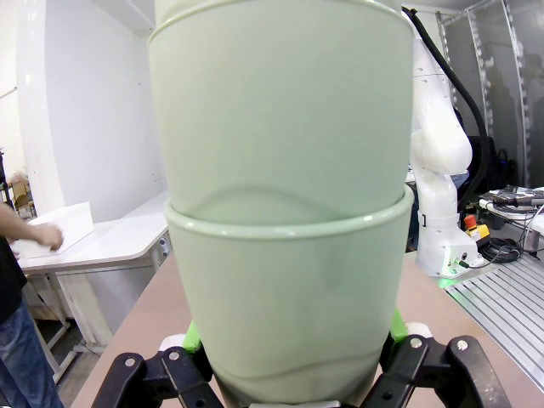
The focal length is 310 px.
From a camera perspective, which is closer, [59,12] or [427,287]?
[427,287]

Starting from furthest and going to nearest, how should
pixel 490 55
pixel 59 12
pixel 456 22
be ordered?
pixel 456 22, pixel 490 55, pixel 59 12

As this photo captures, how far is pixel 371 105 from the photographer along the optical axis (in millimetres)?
65

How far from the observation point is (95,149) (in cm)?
203.5

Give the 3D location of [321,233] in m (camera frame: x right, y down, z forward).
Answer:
(0.011, 0.005, 0.070)

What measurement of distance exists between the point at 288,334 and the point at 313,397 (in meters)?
0.032

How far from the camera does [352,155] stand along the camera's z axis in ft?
0.221

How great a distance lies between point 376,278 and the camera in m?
0.081

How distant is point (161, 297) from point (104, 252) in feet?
1.777

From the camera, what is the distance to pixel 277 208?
69 mm

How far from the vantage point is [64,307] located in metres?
1.882

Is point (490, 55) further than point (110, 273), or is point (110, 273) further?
point (490, 55)

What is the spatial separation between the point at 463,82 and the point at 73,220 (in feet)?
12.939

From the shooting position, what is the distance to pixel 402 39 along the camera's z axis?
0.218ft

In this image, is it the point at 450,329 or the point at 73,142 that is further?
the point at 73,142

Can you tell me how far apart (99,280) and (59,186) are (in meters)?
0.674

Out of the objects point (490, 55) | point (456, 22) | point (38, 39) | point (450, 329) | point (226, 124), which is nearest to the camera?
point (226, 124)

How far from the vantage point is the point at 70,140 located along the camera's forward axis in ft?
5.579

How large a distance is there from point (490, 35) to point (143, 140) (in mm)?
3871

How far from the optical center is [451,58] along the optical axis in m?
2.981

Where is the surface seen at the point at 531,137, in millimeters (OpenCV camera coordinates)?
(2517, -705, 2182)

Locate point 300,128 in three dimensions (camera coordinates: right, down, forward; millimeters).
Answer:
(6, -17, 64)

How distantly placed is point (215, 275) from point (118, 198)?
8.417 ft
